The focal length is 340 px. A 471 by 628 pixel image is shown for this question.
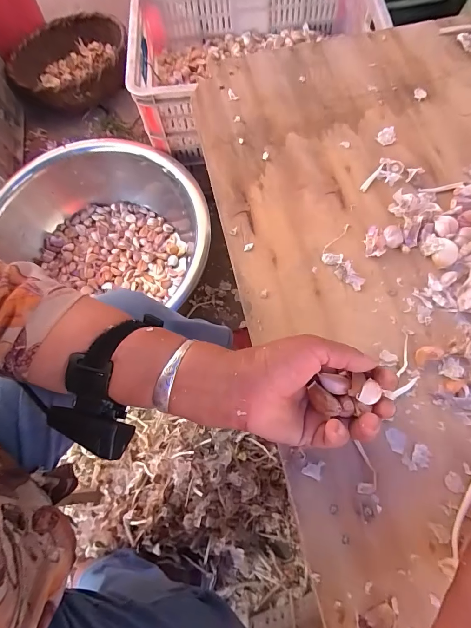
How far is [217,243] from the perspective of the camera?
0.83 metres

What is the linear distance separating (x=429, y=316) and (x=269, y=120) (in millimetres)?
316

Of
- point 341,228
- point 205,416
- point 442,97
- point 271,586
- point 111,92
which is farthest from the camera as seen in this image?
point 111,92

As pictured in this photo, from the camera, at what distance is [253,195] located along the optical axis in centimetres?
41.5

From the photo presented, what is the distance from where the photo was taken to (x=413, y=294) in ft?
1.21

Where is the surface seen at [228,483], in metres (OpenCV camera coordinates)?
(-0.013, 0.316, 0.640)

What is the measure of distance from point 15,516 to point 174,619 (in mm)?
203

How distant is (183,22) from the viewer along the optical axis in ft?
2.60

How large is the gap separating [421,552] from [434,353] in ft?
0.57

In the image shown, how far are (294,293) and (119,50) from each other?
1051 mm

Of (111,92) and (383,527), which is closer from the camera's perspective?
(383,527)

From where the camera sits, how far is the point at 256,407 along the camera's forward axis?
25.6 centimetres

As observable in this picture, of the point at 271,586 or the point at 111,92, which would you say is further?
the point at 111,92

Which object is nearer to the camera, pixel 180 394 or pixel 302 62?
pixel 180 394

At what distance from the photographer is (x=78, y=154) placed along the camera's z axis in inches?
29.86

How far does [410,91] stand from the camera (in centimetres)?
46.0

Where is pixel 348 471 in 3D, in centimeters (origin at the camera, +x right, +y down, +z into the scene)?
(10.5, 14.6, 31.8)

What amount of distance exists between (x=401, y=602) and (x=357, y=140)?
489 mm

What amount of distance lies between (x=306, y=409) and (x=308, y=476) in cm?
7.7

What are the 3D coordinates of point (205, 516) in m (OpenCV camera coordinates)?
(-0.055, 0.369, 0.626)

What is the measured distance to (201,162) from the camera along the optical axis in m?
0.80

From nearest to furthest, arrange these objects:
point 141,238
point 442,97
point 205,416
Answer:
point 205,416, point 442,97, point 141,238

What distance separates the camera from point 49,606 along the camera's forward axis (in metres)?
0.35
